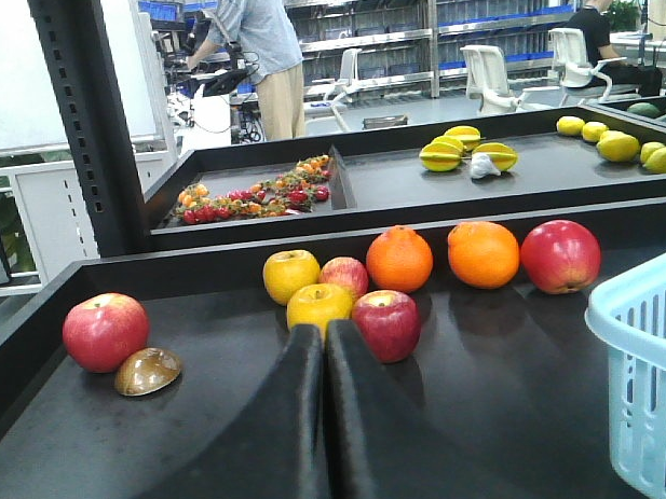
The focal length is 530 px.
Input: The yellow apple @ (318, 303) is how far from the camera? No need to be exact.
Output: I'd estimate 0.63 m.
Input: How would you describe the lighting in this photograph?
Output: The scene is brightly and fairly evenly lit.
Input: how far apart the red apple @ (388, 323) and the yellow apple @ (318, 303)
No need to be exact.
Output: Best guess: 0.09 m.
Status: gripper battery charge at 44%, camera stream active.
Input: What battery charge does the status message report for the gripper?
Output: The status message reports a gripper battery charge of 44%.
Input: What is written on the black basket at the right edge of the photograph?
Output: The basket is pale blue, not black, and no writing is visible.
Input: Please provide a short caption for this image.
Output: Fruit displayed in dark bins indoors
